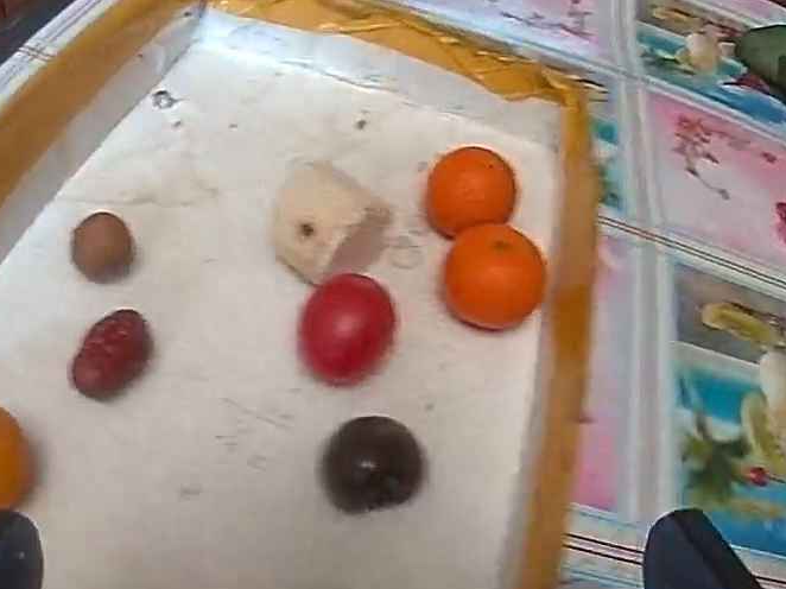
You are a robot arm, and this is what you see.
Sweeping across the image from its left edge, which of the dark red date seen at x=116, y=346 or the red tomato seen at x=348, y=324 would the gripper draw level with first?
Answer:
The dark red date.
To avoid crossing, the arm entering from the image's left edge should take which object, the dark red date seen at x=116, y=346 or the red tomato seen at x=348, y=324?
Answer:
The dark red date.
